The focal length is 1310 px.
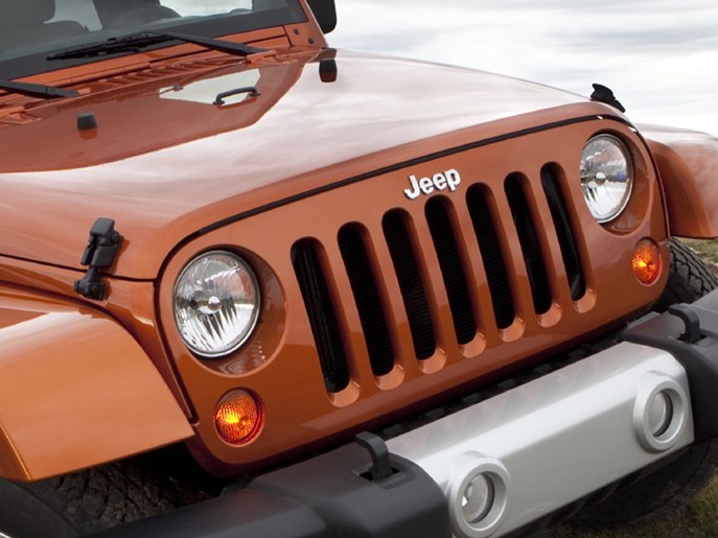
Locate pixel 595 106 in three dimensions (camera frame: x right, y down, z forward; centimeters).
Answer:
(57, -40, 327)

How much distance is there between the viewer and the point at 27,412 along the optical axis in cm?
229

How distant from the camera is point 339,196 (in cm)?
268

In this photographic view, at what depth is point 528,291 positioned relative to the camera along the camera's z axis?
297cm

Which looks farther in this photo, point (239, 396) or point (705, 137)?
point (705, 137)

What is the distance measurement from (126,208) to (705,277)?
1.76 m

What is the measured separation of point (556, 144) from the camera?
3081 mm

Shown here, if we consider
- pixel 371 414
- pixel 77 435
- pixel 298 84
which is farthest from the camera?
pixel 298 84

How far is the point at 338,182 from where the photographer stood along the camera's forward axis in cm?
269

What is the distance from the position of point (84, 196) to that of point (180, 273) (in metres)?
0.35

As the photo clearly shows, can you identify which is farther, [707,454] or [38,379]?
[707,454]

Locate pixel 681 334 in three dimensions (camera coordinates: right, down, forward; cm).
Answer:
(73, 15, 308)

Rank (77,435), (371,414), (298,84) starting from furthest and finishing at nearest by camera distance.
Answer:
(298,84)
(371,414)
(77,435)

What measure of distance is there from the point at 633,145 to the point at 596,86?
341 millimetres

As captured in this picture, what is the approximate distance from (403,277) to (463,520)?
57cm

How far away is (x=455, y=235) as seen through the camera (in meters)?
2.86

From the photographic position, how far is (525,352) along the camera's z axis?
2.98 m

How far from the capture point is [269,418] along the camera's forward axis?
8.40ft

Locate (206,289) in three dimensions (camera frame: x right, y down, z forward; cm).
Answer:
(-30, 4, 254)

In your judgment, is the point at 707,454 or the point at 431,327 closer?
the point at 431,327

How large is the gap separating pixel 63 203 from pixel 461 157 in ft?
2.85

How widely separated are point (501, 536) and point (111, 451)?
820 millimetres

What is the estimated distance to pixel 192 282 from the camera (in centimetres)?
252
